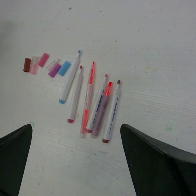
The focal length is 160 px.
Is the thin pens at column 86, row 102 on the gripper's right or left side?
Right
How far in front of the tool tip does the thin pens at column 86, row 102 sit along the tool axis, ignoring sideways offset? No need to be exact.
About 11cm
